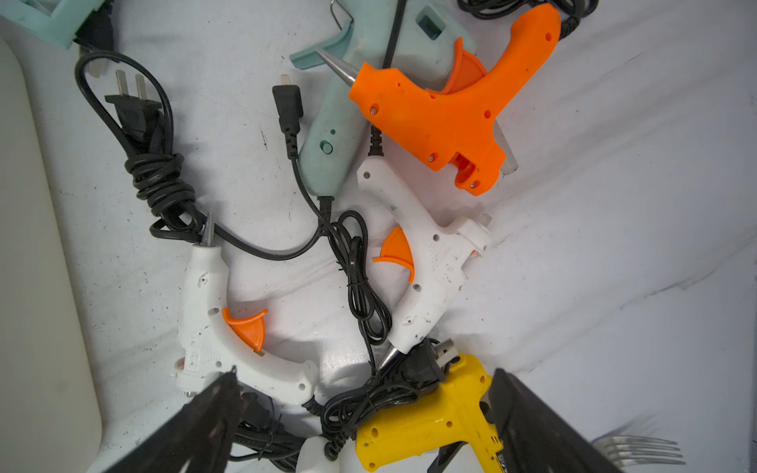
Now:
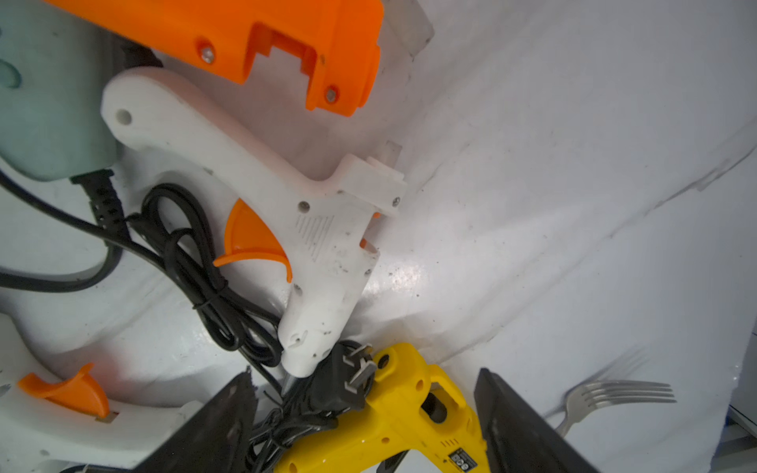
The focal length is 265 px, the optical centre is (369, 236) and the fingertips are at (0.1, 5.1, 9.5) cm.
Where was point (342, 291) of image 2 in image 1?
[444, 294]
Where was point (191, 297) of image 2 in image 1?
[350, 277]
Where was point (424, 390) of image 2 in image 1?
[485, 384]
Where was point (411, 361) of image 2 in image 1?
[476, 362]
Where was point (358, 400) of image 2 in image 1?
[443, 375]
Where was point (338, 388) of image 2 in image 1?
[432, 361]
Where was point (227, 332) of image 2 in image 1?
[363, 307]
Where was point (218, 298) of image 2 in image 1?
[365, 283]
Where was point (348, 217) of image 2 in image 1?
[458, 248]
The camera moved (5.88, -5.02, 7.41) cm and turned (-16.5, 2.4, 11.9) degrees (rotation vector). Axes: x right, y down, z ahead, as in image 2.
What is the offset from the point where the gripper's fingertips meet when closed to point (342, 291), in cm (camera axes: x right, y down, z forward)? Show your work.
In image 1: (444, 294)
Lens distortion: small
Corrected for the turn = (444, 294) rotated by (16.5, -2.4, -11.9) degrees = (434, 202)
Parallax in x = 434 − 342 = 92 px
Pixels from centre = 434 − 369 = 65 px
Depth = (focal length × move right − pixels from centre × move ahead) ÷ parallax = (265 × 5.88 − 65 × 7.41) ÷ 92 = (1558.2 − 481.65) ÷ 92 = 1076.55 ÷ 92 = 11.7 cm
Right of the camera ≈ -1.2 cm
Down from the camera ≈ 2.2 cm
From the fingertips = (right, down, depth) − fingertips = (-1.2, 2.2, 11.7) − (0.1, 5.1, 9.5) = (-1.3, -2.9, 2.2) cm
If I closed now, would that point be between the fingertips? no
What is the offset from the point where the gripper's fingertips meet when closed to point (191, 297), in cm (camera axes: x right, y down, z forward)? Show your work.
In image 1: (350, 277)
Lens distortion: small
Corrected for the turn = (350, 277) rotated by (16.5, -2.4, -11.9) degrees = (340, 205)
Parallax in x = 340 − 191 = 149 px
Pixels from centre = 340 − 369 = -29 px
Depth = (focal length × move right − pixels from centre × move ahead) ÷ parallax = (265 × 5.88 − (-29) × 7.41) ÷ 149 = (1558.2 − (-214.89)) ÷ 149 = 1773.09 ÷ 149 = 11.9 cm
Right of the camera ≈ -8.0 cm
Down from the camera ≈ 2.5 cm
From the fingertips = (right, down, depth) − fingertips = (-8.0, 2.5, 11.9) − (0.1, 5.1, 9.5) = (-8.1, -2.6, 2.4) cm
If I closed now, would that point be between the fingertips? no
